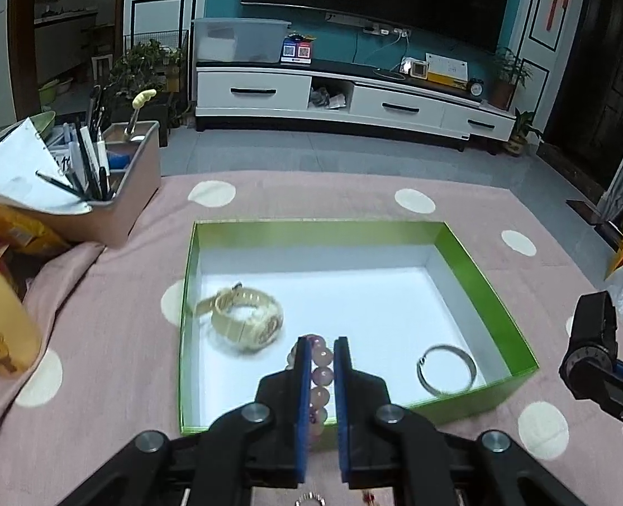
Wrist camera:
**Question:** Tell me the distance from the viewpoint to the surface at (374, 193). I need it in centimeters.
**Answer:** 54.8 cm

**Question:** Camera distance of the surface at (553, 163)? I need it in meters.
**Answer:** 2.308 m

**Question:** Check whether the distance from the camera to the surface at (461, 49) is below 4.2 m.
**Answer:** Yes

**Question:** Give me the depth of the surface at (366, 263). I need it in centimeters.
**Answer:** 39.3 cm

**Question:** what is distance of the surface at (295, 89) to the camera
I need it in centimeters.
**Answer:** 166.8 cm

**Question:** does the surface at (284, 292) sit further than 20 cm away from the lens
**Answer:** Yes

